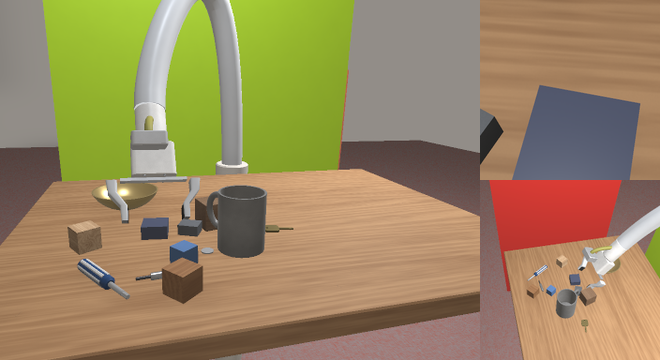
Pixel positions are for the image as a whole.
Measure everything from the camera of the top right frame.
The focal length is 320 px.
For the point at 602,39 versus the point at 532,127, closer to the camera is the point at 532,127.
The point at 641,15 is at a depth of 16.9cm.
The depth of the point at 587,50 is 16.0cm.
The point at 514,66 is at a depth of 15.6cm.
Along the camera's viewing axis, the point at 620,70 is 15.4cm out.
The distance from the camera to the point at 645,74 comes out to 15.2cm.
